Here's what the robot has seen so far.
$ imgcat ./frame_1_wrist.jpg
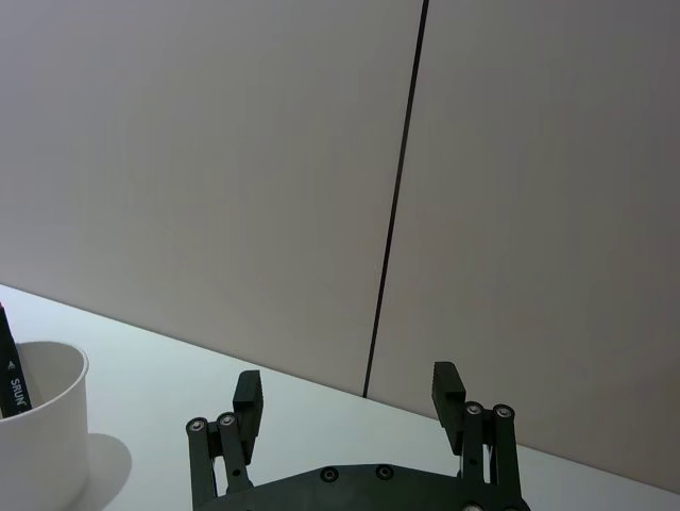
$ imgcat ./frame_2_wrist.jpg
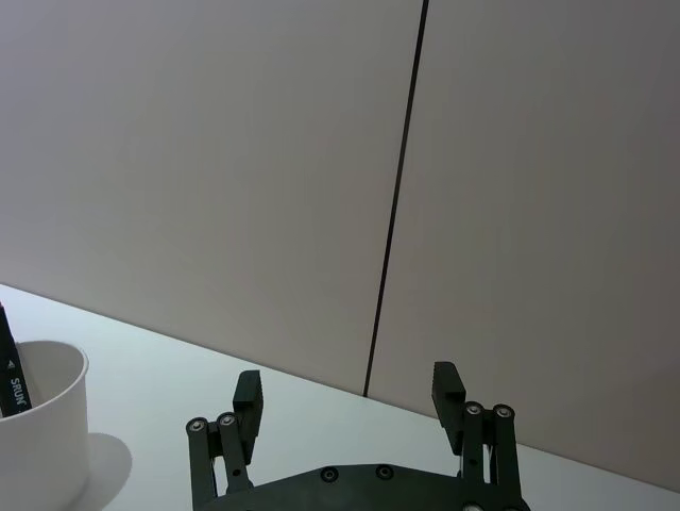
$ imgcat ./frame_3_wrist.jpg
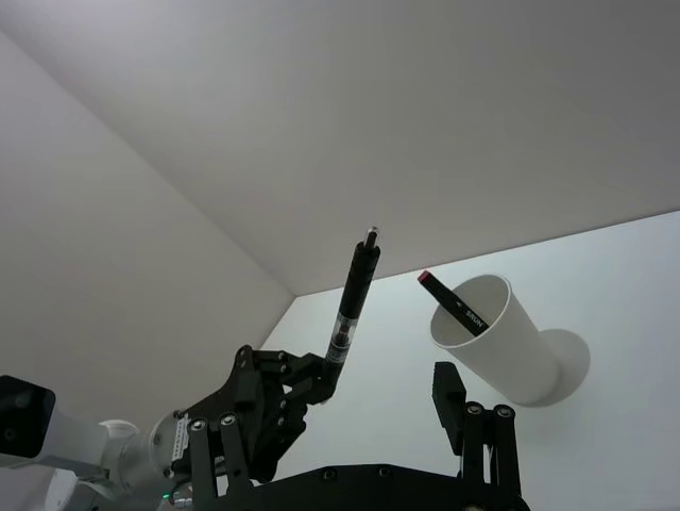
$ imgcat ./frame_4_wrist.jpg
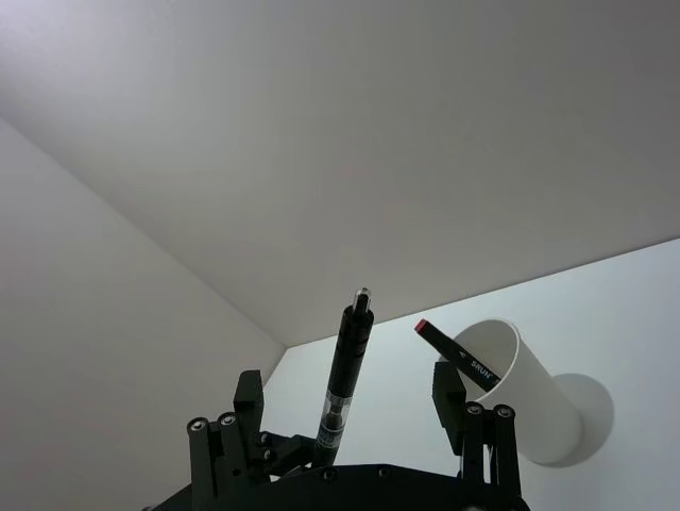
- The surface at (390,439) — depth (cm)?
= 55.5
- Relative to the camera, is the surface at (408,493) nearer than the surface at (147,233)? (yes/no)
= yes
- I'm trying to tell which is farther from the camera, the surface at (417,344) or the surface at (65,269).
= surface at (65,269)
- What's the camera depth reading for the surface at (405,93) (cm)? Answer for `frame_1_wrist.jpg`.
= 34.4
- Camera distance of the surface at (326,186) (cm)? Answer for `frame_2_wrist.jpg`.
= 39.8
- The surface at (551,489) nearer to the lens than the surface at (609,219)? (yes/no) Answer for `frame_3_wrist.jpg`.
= yes
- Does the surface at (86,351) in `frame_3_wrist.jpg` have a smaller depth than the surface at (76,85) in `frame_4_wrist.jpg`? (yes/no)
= no
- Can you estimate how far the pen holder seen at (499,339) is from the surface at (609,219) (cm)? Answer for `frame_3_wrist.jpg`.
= 26.2
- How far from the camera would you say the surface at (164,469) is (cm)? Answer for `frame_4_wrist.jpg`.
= 85.6
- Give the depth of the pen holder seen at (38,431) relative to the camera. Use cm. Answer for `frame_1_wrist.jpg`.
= 26.9
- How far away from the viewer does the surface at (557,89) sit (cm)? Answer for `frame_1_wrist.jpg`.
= 30.4
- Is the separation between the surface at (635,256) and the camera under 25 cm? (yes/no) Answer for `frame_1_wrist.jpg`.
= no
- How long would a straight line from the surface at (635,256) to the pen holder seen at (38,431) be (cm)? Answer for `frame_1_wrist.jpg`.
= 44.6
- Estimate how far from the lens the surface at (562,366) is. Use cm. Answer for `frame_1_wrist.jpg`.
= 37.8
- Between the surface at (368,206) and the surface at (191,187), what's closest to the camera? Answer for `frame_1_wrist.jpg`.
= surface at (368,206)
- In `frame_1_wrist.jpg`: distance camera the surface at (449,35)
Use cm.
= 31.8
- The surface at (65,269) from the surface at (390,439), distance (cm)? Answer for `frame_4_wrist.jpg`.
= 72.7
